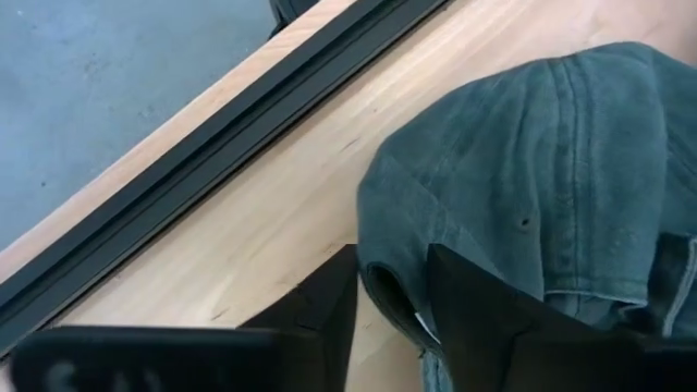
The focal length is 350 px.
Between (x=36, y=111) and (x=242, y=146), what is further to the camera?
(x=36, y=111)

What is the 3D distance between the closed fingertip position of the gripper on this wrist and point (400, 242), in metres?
0.008

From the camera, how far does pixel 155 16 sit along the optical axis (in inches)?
38.12

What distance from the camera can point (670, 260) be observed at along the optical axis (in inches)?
5.42

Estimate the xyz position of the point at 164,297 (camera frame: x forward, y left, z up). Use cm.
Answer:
(14.7, 7.8, -4.1)

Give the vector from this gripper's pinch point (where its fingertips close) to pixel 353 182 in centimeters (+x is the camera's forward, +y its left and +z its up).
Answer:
(4.5, 0.9, 2.6)

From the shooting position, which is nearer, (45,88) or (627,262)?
(627,262)

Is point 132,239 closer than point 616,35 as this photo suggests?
Yes

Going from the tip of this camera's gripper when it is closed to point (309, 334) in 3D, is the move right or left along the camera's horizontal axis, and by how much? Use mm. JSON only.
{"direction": "left", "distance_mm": 17}

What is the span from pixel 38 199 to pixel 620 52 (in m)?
1.23

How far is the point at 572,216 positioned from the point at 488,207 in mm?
32

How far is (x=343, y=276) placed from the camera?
8.8 centimetres

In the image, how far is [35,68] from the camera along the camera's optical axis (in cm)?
94.2

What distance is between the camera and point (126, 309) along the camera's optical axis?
0.478 feet

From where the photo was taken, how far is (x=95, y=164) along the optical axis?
944 mm

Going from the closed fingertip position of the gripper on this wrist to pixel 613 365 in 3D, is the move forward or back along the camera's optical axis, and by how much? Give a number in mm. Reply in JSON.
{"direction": "back", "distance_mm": 70}

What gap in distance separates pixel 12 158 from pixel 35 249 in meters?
1.12

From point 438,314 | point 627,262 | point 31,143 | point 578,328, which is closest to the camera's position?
point 578,328

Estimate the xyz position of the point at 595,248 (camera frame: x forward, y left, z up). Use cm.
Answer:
(13.1, -9.1, -1.9)

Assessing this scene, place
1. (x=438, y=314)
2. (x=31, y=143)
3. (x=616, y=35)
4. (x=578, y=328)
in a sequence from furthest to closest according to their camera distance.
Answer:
(x=31, y=143)
(x=616, y=35)
(x=438, y=314)
(x=578, y=328)

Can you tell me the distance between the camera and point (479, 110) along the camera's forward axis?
141mm

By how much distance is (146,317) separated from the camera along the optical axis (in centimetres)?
14.6

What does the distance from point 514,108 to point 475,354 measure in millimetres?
103

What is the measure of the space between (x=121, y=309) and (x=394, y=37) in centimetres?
16.1

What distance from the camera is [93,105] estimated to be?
3.114ft

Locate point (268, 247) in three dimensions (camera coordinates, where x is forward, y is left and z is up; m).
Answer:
(0.151, 0.036, -0.021)
